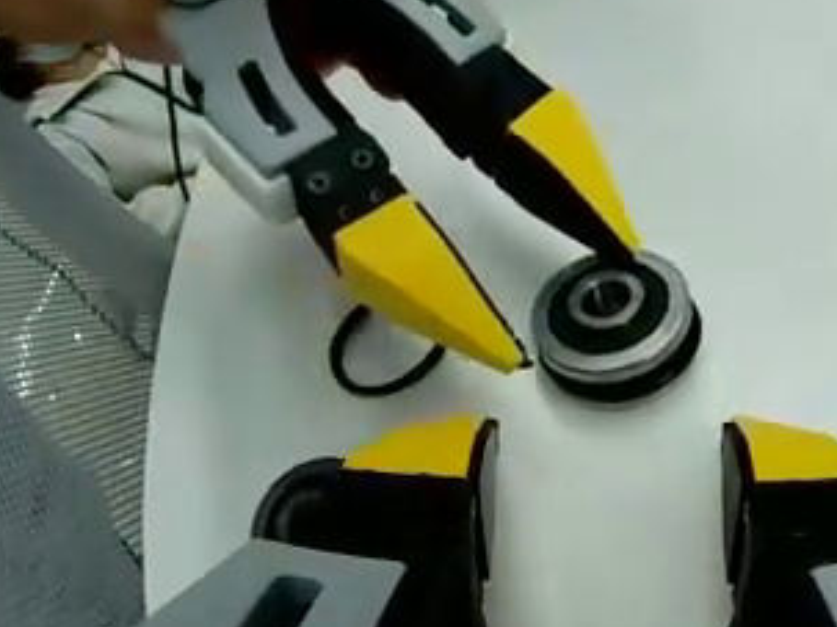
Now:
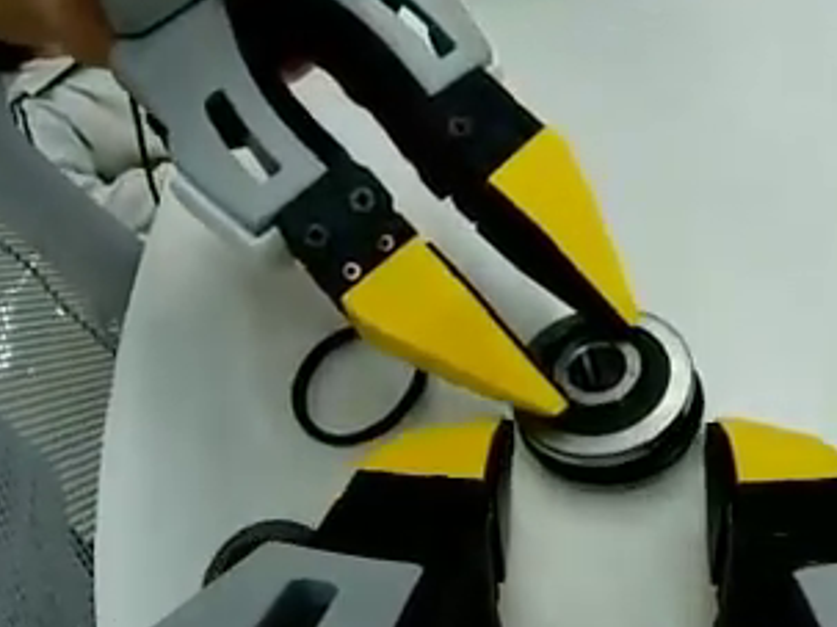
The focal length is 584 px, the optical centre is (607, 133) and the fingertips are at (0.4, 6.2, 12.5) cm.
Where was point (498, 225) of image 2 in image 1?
[511, 180]
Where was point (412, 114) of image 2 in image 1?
[442, 81]
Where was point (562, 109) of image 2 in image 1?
[566, 91]
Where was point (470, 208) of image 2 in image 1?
[489, 164]
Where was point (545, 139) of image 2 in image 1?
[555, 98]
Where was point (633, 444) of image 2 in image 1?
[637, 359]
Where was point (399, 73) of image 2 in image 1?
[430, 49]
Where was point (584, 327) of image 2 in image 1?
[588, 267]
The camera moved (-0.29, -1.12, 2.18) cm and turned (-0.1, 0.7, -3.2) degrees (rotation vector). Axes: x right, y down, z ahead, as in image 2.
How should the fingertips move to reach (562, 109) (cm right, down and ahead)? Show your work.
Match in image 1: (566, 91)
Lens distortion: small
With the camera's turn undone = (566, 91) rotated by (0.1, -0.7, 3.2) degrees = (561, 88)
Disparity in y = 88 − 109 = -21 px
Pixels from centre = 88 − 133 = -45 px
Depth = (focal length × move down − pixels from centre × move ahead) ÷ disparity = (584 × (-1.12) − (-45) × 2.18) ÷ (-21) = (-654.08 − (-98.1)) ÷ (-21) = -555.98 ÷ (-21) = 26.5 cm
Right of the camera = (x − centre x) × depth ÷ focal length = (562 − 607) × 26.5 ÷ 584 = -2.0 cm
Down from the camera = (y − centre y) × depth ÷ focal length = (109 − 133) × 26.5 ÷ 584 = -1.1 cm
Offset = (right, down, depth) − fingertips = (-2.0, -1.1, 26.5) − (0.4, 6.2, 12.5) = (-2.4, -7.3, 14.0) cm
Between the fingers? no
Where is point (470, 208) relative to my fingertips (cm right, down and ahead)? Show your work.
Match in image 1: (489, 164)
Lens distortion: small
With the camera's turn undone = (489, 164) rotated by (0.1, -0.7, 3.2) degrees = (480, 156)
Disparity in y = 156 − 208 = -52 px
Pixels from centre = 156 − 133 = 23 px
Depth = (focal length × move down − pixels from centre × move ahead) ÷ disparity = (584 × (-1.12) − 23 × 2.18) ÷ (-52) = (-654.08 − 50.14) ÷ (-52) = -704.22 ÷ (-52) = 13.5 cm
Right of the camera = (x − centre x) × depth ÷ focal length = (470 − 607) × 13.5 ÷ 584 = -3.2 cm
Down from the camera = (y − centre y) × depth ÷ focal length = (208 − 133) × 13.5 ÷ 584 = 1.7 cm
Offset = (right, down, depth) − fingertips = (-3.2, 1.7, 13.5) − (0.4, 6.2, 12.5) = (-3.6, -4.5, 1.0) cm
Between the fingers? no
